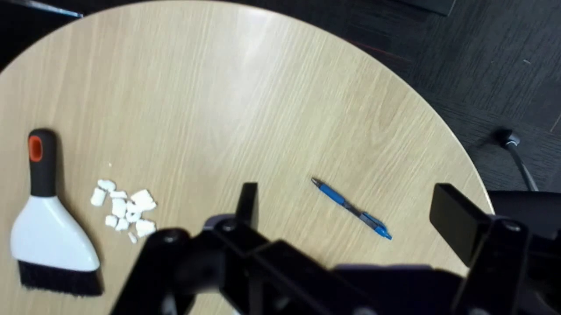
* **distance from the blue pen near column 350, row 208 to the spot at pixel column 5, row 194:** 0.552 metres.
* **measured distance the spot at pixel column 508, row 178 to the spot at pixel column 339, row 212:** 0.951 metres.
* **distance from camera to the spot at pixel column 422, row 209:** 0.443 metres.
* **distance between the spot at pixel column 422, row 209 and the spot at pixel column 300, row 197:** 0.169 metres.
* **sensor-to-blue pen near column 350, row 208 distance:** 0.449 metres.
